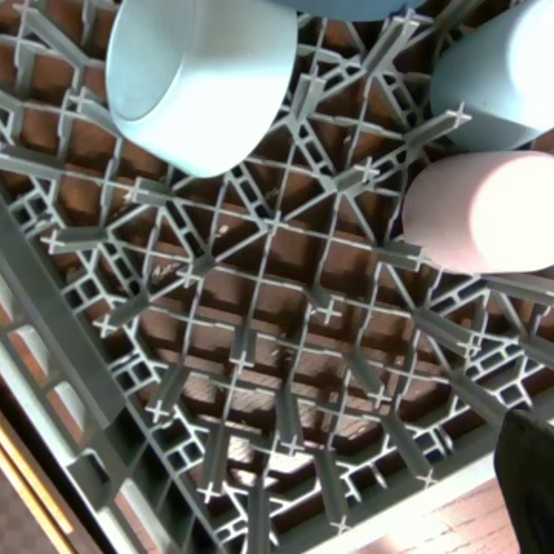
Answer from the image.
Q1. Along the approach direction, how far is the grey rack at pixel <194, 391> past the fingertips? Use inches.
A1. approx. 8.6 inches

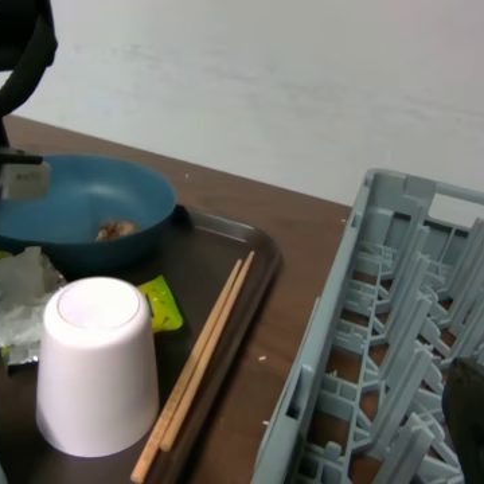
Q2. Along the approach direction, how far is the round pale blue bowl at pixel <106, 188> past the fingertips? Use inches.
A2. approx. 15.9 inches

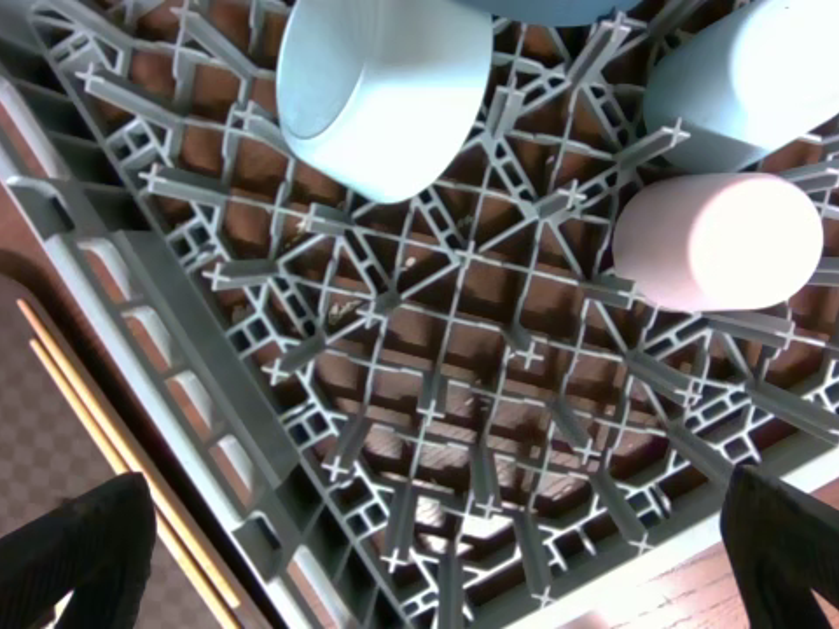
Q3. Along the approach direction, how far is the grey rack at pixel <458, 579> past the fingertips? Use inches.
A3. approx. 6.5 inches

